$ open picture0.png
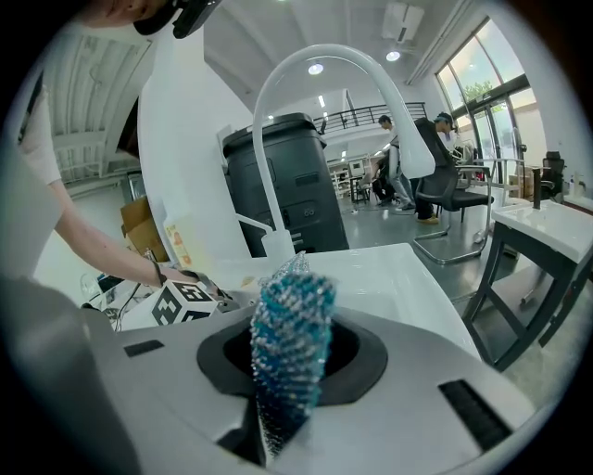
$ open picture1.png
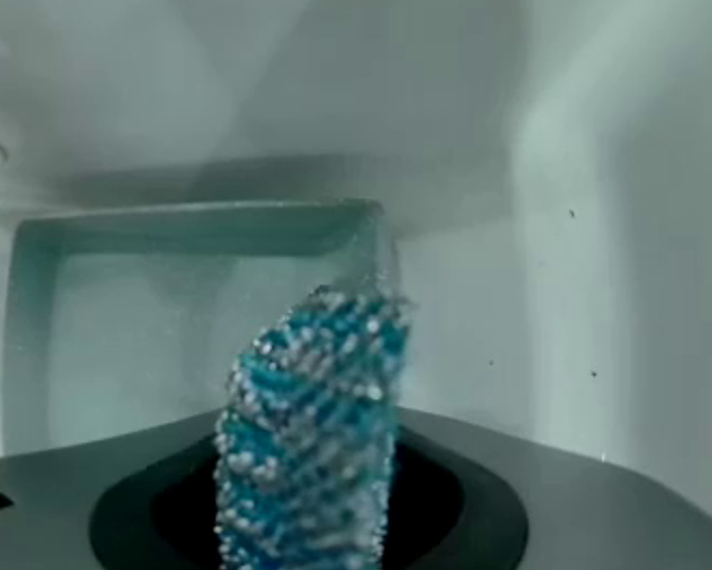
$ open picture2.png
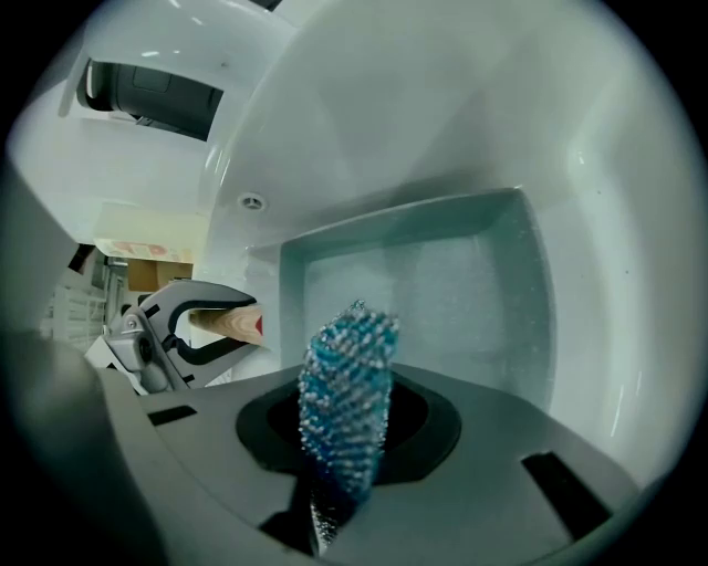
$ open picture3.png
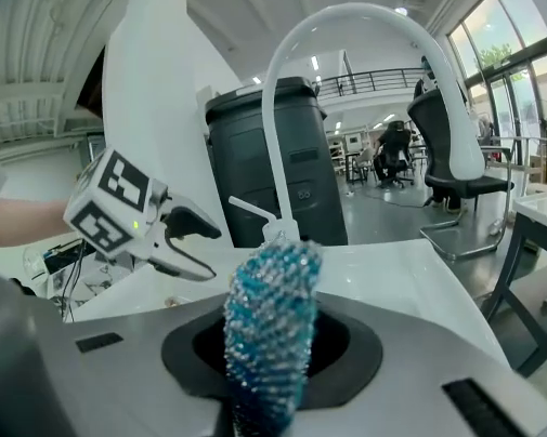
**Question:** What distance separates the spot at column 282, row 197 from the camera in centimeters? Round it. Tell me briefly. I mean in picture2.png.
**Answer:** Approximately 12 centimetres.

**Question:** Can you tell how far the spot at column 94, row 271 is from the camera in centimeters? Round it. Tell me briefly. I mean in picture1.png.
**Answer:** 15 centimetres from the camera.

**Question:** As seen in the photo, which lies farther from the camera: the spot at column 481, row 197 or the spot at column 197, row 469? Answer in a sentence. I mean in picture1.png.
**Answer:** My answer is the spot at column 481, row 197.

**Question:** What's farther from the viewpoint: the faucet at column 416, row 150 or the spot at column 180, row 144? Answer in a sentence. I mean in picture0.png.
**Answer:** The spot at column 180, row 144 is deeper.

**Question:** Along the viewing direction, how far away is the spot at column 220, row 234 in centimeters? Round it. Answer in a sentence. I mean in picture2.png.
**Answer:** I'd say 17 centimetres.

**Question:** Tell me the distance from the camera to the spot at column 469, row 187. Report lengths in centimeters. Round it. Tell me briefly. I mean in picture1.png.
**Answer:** Around 12 centimetres.

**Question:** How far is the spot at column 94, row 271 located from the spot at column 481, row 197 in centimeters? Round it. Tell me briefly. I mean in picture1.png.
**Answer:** roughly 20 centimetres

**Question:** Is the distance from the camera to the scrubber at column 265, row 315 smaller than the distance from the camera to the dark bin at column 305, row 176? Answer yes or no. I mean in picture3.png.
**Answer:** Yes

